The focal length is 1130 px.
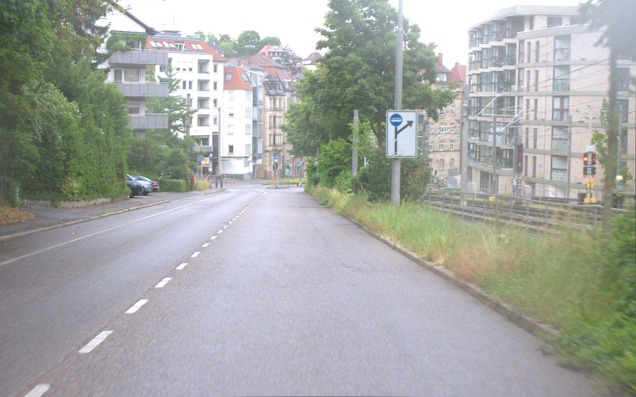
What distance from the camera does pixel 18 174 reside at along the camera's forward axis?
38.5 m

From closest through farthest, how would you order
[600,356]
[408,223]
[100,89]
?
[600,356] → [408,223] → [100,89]

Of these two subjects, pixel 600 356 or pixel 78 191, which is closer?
pixel 600 356

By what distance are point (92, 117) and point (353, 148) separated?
17911mm

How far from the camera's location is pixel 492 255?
16.3 meters

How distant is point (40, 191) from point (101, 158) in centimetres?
557

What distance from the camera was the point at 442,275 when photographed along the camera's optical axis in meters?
18.2

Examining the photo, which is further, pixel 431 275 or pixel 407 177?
pixel 407 177

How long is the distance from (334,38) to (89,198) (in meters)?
13.2

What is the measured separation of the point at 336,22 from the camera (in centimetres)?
4262

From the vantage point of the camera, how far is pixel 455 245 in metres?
19.9

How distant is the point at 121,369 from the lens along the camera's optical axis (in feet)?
29.0

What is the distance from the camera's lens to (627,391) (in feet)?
26.6

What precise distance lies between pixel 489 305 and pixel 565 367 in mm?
4658

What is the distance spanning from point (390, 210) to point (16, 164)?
43.1 ft

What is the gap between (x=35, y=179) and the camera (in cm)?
4471

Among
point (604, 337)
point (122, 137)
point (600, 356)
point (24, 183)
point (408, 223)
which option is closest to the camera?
point (600, 356)

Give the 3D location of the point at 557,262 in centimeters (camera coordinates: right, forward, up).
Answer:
(266, 1248, -74)

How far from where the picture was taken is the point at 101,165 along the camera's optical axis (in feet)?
164

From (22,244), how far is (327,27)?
20.5m

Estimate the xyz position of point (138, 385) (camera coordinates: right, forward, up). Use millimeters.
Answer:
(-1274, 8141, -1365)

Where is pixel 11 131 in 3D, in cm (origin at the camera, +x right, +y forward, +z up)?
(-858, 3198, 176)

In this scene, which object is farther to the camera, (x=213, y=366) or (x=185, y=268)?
(x=185, y=268)
